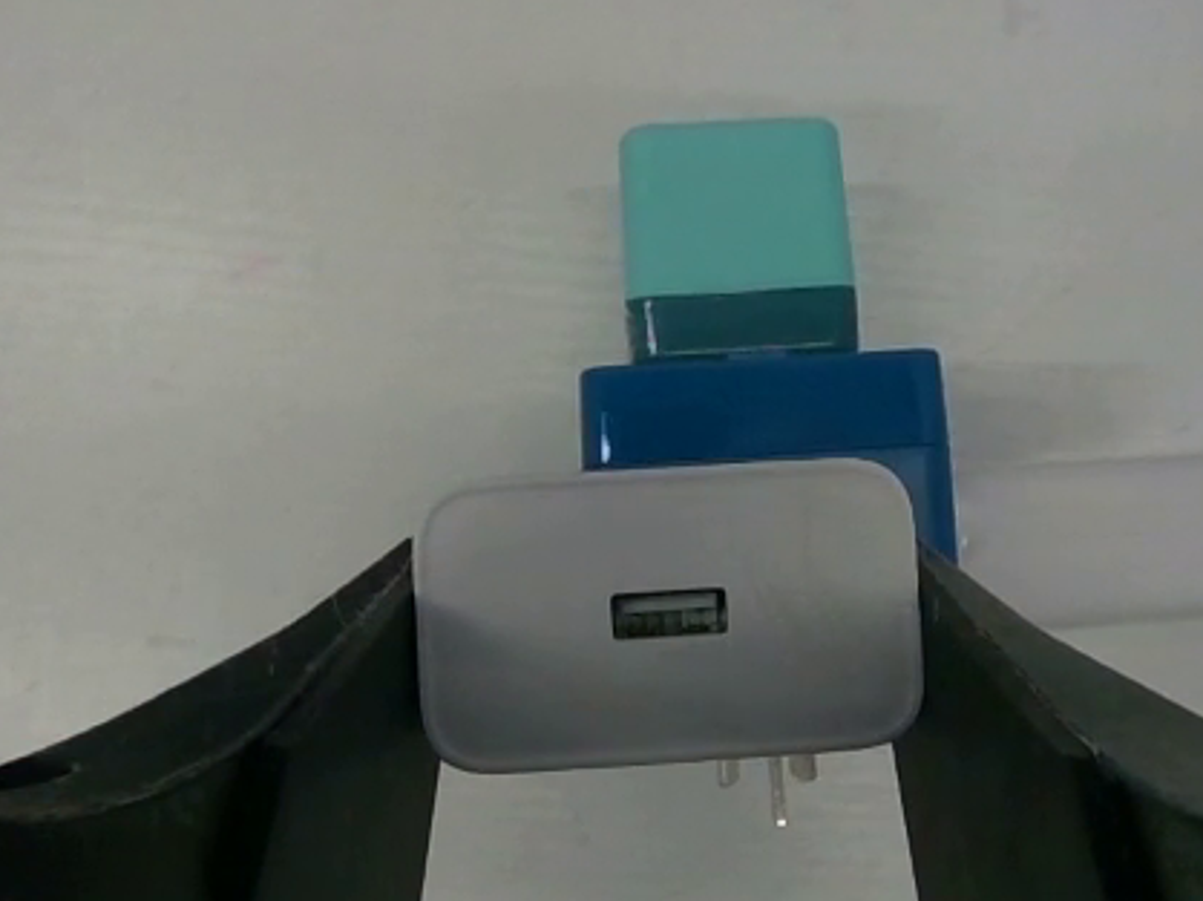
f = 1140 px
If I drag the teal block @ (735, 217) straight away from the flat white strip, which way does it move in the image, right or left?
Left.

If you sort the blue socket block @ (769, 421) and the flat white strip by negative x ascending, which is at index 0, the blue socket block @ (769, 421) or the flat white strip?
The flat white strip.

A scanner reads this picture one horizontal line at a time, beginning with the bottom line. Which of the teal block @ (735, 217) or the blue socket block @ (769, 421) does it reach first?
The blue socket block.

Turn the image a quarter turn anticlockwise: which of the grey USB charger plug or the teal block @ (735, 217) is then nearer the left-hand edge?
The teal block.

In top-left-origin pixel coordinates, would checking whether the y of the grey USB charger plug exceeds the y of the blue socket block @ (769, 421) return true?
Yes.

